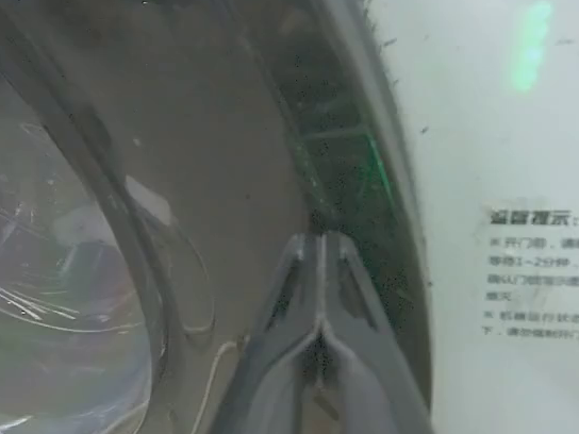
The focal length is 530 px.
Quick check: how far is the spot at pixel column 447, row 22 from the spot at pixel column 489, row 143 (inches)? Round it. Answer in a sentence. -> Taking depth into account, the spot at pixel column 447, row 22 and the spot at pixel column 489, row 143 are 1 inch apart.
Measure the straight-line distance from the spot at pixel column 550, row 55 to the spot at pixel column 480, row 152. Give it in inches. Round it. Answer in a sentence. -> The estimated distance from the spot at pixel column 480, row 152 to the spot at pixel column 550, row 55 is 1 inch.
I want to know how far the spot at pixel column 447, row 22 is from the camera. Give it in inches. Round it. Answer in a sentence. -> The estimated depth of the spot at pixel column 447, row 22 from the camera is 4 inches.
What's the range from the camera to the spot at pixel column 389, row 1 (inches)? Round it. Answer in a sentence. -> The z-distance from the camera to the spot at pixel column 389, row 1 is 4 inches.
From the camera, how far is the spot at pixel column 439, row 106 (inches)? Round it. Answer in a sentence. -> The depth of the spot at pixel column 439, row 106 is 5 inches.
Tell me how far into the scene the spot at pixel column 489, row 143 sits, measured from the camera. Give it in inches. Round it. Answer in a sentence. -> The estimated depth of the spot at pixel column 489, row 143 from the camera is 5 inches.
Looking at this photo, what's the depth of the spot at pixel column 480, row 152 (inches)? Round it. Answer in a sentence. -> The spot at pixel column 480, row 152 has a depth from the camera of 5 inches.
